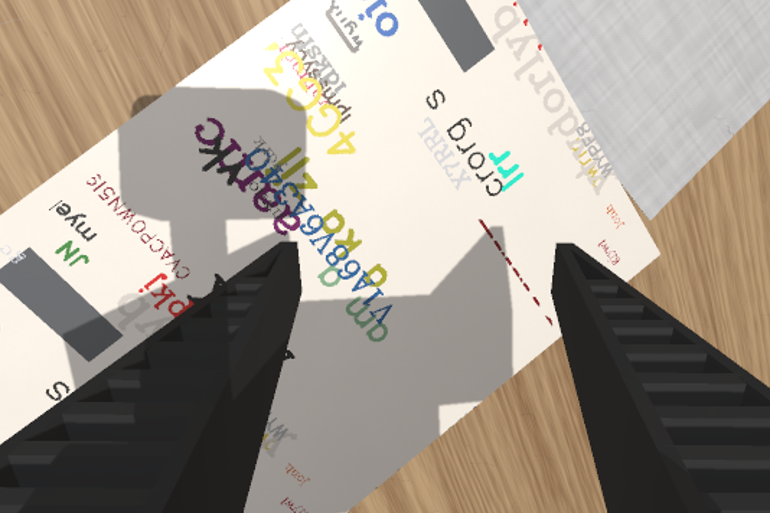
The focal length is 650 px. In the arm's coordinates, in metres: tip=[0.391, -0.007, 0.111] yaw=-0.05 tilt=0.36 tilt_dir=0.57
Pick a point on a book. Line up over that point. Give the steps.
Book: at (378, 198)
Where the gripper would land: (392, 232)
Gap right in the picture ≈ -0.005 m
Gap up in the picture ≈ 0.012 m
Picture right, in the arm's axes = (cos(yaw), sin(yaw)) = (cos(-0.05), sin(-0.05)) = (0.999, -0.050)
Picture up, in the arm's axes = (-sin(yaw), cos(yaw)) = (0.050, 0.999)
Move = gap right × picture right + gap up × picture up = -0.005 × (0.999, -0.050) + 0.012 × (0.050, 0.999) = (-0.004, 0.012) m
Goal = tip + move = (0.391, -0.007) + (-0.004, 0.012) = (0.387, 0.005) m
Distance to move = √((-0.004)² + 0.012²) = 0.013 m
Lined up to begin with (within 0.02 m)? 0.013 < 0.02, so yes
